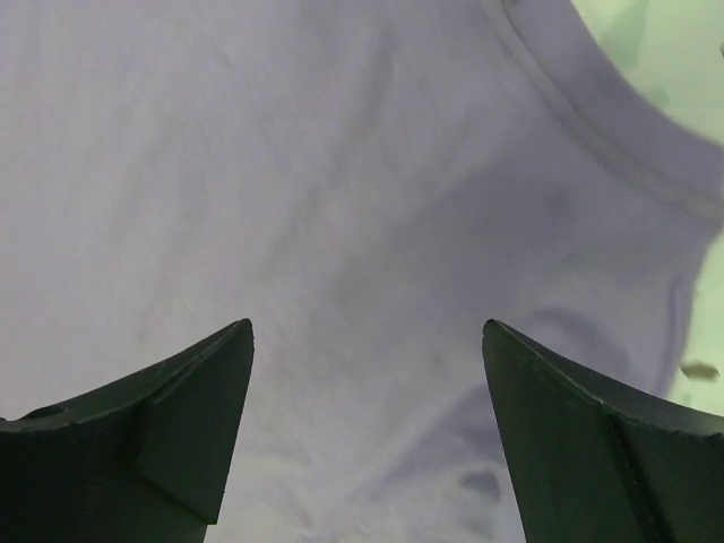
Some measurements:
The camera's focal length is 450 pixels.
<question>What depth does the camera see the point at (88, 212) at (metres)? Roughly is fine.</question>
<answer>0.25 m</answer>
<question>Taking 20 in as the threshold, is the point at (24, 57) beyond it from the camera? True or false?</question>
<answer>false</answer>
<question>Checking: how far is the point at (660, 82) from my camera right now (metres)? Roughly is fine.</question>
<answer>0.16 m</answer>
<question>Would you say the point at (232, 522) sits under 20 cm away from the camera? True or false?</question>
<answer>false</answer>
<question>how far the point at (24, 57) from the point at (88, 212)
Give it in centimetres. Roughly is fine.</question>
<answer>8 cm</answer>
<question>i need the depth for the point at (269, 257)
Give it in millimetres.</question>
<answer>227 mm</answer>
